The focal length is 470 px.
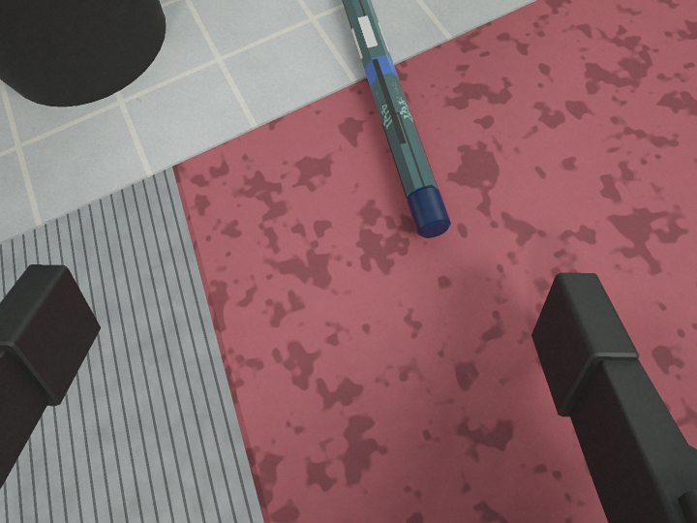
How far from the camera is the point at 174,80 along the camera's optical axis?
15.3 centimetres

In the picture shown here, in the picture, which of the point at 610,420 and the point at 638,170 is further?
the point at 638,170

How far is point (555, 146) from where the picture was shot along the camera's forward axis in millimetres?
134

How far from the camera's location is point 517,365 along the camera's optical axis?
112mm

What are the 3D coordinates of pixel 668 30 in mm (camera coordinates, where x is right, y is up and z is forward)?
(99, 72, 146)

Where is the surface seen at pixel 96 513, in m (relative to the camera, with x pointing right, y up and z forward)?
(-0.491, -0.491, 0.917)

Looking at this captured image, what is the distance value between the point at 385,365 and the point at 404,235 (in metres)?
0.035

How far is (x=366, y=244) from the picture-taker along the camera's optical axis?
12.7cm

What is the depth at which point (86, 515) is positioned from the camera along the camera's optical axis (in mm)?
917

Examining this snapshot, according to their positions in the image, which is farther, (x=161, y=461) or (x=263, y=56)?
(x=161, y=461)

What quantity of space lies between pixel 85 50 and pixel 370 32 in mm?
83

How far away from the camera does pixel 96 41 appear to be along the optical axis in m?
0.135

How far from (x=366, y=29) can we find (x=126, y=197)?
1190 millimetres

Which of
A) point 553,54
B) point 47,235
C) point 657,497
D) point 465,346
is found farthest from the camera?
point 47,235

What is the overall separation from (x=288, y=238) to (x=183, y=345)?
983 millimetres

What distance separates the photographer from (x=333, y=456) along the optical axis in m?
0.108

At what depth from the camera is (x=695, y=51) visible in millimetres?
142
